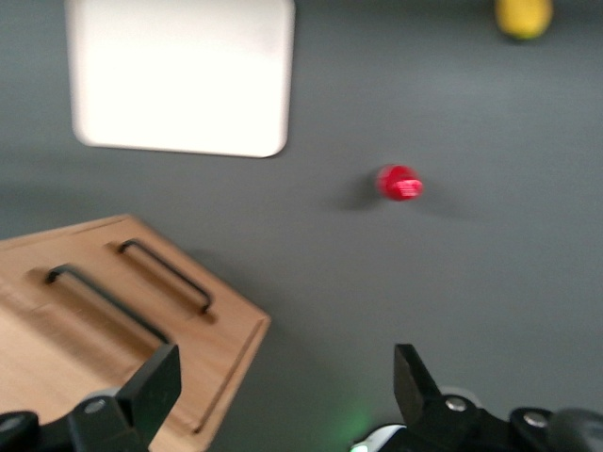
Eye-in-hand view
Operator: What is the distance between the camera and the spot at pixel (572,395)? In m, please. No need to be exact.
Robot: approximately 0.67 m
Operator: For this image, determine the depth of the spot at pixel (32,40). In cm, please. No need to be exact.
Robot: approximately 64 cm
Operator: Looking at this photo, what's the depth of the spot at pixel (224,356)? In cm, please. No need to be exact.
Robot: approximately 51 cm
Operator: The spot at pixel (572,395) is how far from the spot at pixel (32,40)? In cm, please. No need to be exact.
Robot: approximately 118 cm
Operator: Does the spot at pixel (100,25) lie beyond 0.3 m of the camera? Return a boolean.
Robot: true
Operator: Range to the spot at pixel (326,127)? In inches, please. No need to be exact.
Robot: approximately 24 in
